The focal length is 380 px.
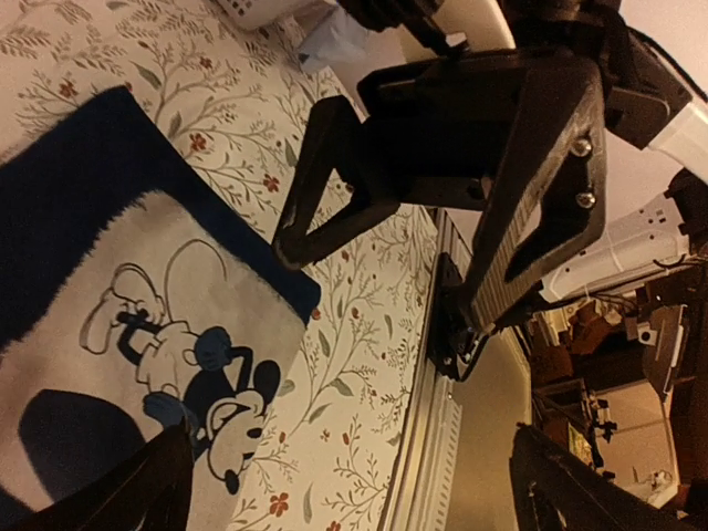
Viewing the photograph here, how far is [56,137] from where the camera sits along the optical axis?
0.497ft

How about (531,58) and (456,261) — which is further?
(456,261)

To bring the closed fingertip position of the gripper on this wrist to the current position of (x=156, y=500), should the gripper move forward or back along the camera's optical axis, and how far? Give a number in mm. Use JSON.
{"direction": "back", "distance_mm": 19}

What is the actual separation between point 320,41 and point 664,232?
415 millimetres

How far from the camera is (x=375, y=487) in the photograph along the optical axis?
0.296 m

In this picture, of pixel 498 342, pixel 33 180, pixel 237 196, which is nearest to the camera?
pixel 33 180

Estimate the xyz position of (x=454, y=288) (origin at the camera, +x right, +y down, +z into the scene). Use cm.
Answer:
(15.1, 4.0, 53.5)

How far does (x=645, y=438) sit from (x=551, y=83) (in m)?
4.045

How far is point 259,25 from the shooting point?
33.2 cm

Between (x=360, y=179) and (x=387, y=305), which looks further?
(x=387, y=305)

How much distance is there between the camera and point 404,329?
0.423 metres

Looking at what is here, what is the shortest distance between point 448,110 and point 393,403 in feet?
1.009

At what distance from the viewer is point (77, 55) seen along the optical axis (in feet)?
0.602

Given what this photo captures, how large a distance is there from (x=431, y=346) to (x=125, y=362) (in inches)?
14.60

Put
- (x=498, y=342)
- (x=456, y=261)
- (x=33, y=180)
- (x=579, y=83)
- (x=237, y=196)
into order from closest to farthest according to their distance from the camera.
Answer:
(x=579, y=83) < (x=33, y=180) < (x=237, y=196) < (x=456, y=261) < (x=498, y=342)

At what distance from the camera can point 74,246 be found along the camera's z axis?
151mm

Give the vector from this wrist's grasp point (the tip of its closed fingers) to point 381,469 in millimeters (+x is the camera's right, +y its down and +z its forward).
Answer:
(28, 141, 218)

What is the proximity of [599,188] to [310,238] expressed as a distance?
0.110 metres

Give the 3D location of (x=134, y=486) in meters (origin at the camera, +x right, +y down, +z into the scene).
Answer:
(-0.047, 0.049, 0.062)

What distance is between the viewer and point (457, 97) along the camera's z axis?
4.76 inches

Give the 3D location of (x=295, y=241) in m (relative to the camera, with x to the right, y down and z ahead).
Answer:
(-0.022, -0.007, 0.149)

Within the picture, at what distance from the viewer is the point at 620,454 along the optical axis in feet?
8.652

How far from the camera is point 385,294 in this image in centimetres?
41.0

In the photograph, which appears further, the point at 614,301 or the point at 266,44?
the point at 614,301

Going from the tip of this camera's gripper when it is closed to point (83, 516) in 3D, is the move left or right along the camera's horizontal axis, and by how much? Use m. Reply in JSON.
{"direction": "left", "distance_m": 0.051}

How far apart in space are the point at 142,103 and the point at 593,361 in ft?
15.536

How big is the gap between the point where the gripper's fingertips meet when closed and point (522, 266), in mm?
69
